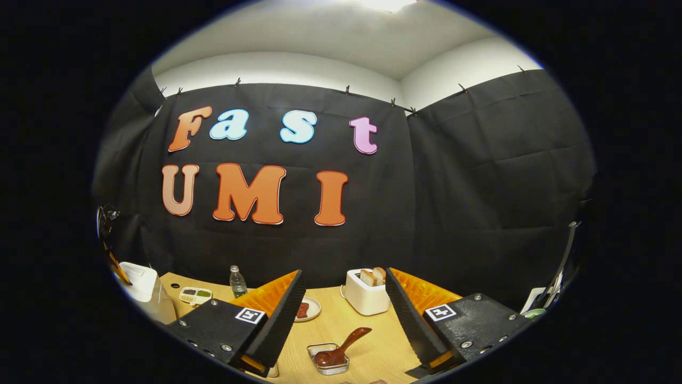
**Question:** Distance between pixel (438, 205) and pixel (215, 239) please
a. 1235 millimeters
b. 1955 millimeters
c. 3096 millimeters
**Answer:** a

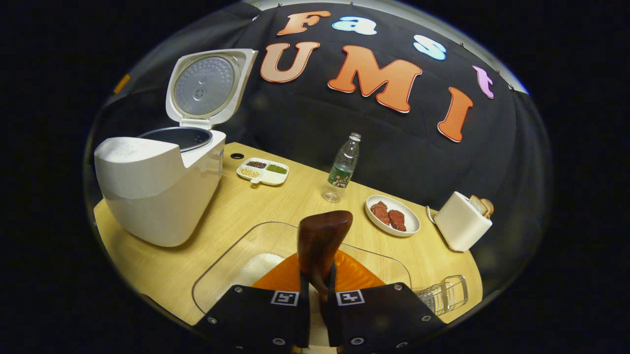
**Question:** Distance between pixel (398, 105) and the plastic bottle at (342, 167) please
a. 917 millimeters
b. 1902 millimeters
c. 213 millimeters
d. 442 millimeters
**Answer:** d

